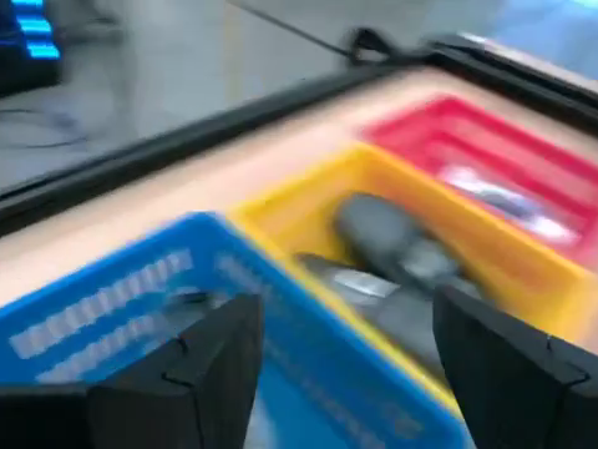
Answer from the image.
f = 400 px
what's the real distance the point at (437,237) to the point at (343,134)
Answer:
Around 6.8 in
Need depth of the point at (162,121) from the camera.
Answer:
Around 67.3 in
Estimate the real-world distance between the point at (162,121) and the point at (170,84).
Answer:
Around 13.4 in
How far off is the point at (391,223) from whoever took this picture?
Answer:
Around 8.9 in
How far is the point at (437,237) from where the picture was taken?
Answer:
Around 9.1 in
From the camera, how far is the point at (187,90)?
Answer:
Around 75.2 in
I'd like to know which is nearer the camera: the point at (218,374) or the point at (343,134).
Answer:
The point at (218,374)
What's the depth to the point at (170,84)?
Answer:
Around 76.6 in
